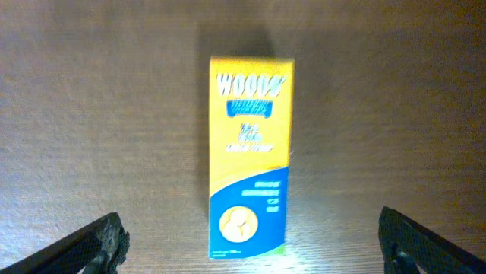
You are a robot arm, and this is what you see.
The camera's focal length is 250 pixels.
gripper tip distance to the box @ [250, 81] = 4.0 inches
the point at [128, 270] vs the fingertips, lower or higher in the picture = lower
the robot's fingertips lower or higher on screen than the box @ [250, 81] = lower
